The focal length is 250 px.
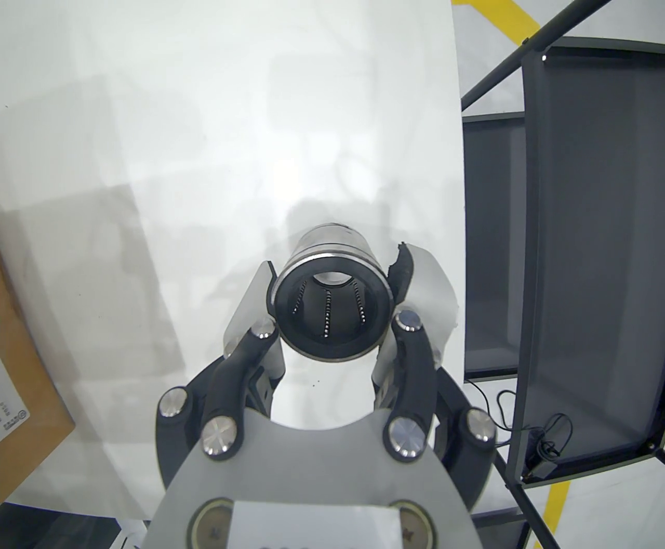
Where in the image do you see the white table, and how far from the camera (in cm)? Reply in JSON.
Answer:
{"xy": [208, 130], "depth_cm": 15.8}

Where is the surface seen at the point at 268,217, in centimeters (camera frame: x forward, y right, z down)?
(17.1, -3.8, -3.4)

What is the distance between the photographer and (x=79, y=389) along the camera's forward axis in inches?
8.29

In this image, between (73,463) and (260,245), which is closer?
(260,245)

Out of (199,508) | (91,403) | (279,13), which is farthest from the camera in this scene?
(91,403)

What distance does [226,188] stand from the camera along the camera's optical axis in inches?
6.59

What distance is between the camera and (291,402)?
0.209 m

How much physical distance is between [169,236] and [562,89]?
1.800 ft

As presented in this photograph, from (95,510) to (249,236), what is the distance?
38.7cm

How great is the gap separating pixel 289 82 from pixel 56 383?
32.1 centimetres

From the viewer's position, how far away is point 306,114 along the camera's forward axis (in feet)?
0.511

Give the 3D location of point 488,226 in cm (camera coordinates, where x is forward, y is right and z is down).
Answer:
(73.7, 50.5, -12.5)

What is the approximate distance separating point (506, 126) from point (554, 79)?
437 millimetres

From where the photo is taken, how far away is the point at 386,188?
0.545 ft

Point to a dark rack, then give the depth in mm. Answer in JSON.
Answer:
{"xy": [582, 260], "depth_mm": 371}

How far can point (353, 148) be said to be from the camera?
16.0 cm

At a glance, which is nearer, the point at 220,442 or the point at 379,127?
the point at 220,442

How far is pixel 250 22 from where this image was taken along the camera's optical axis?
14.3 cm

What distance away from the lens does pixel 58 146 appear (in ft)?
0.527

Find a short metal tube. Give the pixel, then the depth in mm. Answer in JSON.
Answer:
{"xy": [332, 241], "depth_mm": 109}
